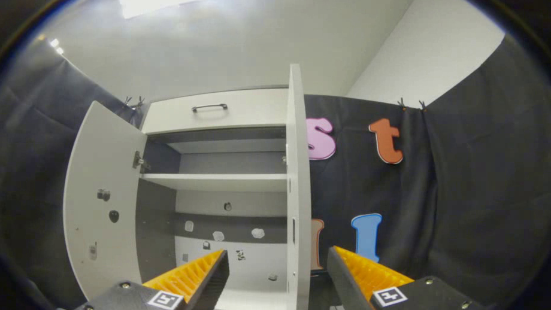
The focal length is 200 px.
> hey which is further back, the point at (192,211) or the point at (305,40)
1: the point at (305,40)
2: the point at (192,211)
1
> Would you say the point at (150,205) or the point at (315,206) is farther from the camera?
1: the point at (150,205)
2: the point at (315,206)
2
> What's the distance to the point at (150,231) from the camera position?
1: 510 millimeters
2: 254 millimeters
1
> How far do you reckon the point at (150,205) is from the point at (275,279)?
1: 256 millimeters
2: 563 millimeters
2
